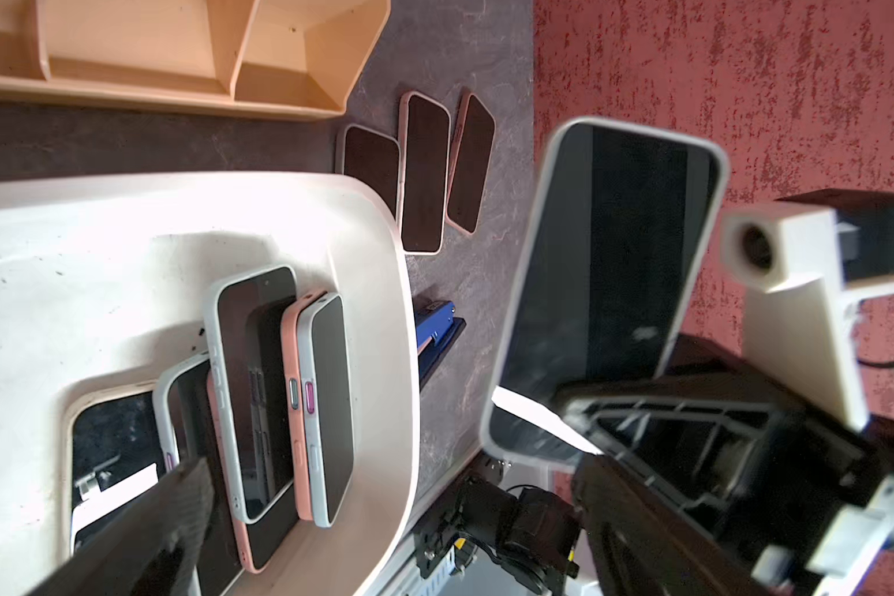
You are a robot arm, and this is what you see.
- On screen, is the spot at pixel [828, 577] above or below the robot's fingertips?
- Below.
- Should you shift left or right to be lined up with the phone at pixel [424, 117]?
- Right.
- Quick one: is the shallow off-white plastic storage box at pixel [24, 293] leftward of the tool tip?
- Yes.
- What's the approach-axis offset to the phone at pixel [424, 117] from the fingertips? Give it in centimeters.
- Approx. 35.8 cm.
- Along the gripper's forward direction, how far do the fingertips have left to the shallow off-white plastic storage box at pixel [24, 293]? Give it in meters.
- Approx. 0.101 m.
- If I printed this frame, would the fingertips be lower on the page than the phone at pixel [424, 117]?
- Yes.
